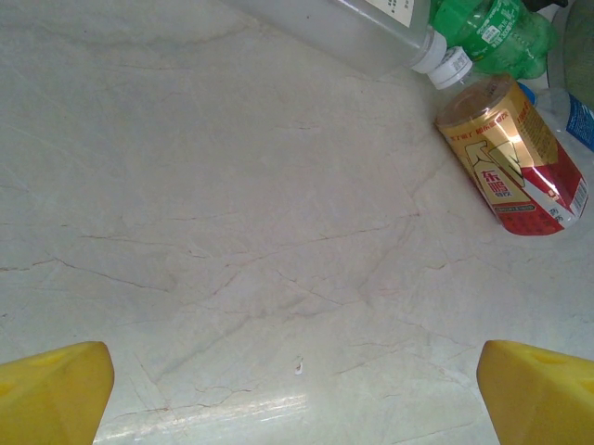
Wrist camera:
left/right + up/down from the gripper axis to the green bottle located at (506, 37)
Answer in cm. Right 17.3 centimetres, up 8.0 centimetres.
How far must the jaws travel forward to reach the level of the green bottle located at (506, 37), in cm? 25.9 centimetres.
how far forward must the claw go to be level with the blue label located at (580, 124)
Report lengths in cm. 28.0 centimetres.
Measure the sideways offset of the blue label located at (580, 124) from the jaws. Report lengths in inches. Right 10.8 inches.
